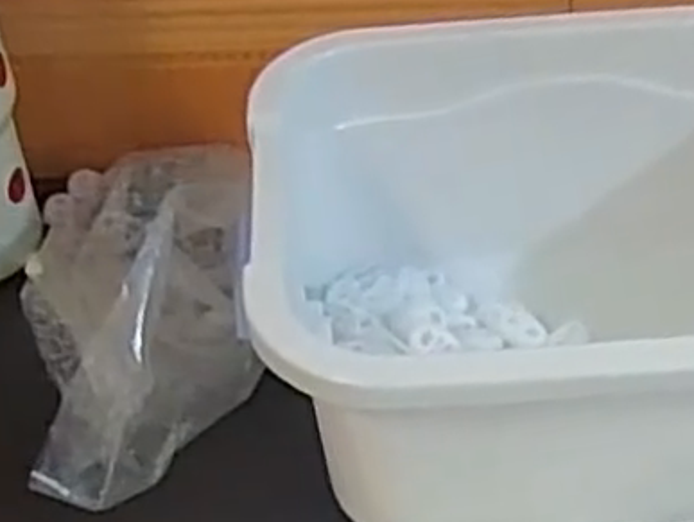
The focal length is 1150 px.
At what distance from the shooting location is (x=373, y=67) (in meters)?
0.464

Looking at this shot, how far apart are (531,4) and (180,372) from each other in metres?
0.238

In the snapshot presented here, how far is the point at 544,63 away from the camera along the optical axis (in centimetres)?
47.9

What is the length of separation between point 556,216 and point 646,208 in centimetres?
4.1

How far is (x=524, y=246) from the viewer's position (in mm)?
530

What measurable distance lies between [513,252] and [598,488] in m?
0.138

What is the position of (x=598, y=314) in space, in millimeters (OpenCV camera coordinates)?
(120, 26, 542)

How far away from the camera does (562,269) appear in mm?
537

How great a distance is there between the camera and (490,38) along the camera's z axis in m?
0.472

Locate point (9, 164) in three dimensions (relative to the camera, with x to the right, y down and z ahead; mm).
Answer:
(-155, -44, 539)

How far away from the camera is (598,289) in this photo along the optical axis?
0.539 meters

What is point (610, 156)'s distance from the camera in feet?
1.671

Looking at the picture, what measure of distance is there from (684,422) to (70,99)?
0.343m

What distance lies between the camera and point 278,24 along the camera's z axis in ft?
1.822

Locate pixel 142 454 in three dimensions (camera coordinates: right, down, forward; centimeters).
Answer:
(-7.7, 7.3, 43.2)

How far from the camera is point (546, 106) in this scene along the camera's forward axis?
0.492 m
